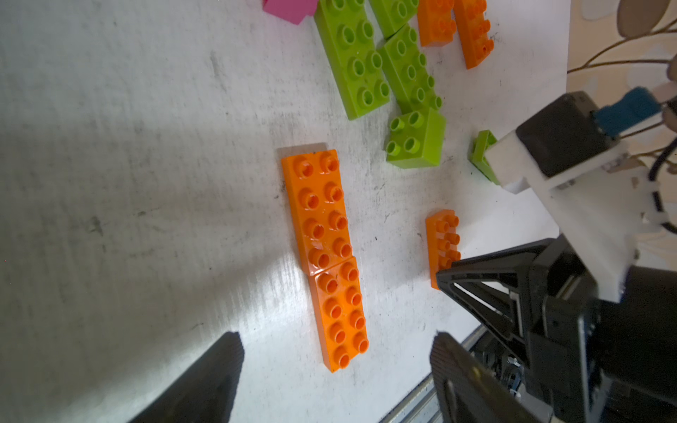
Right now, the green bricks @ (352, 58) is 0.137 metres from the gripper tips.
Relative to the fingertips, the closer of the orange strip @ (325, 256) and the green cube @ (414, 143) is the orange strip.
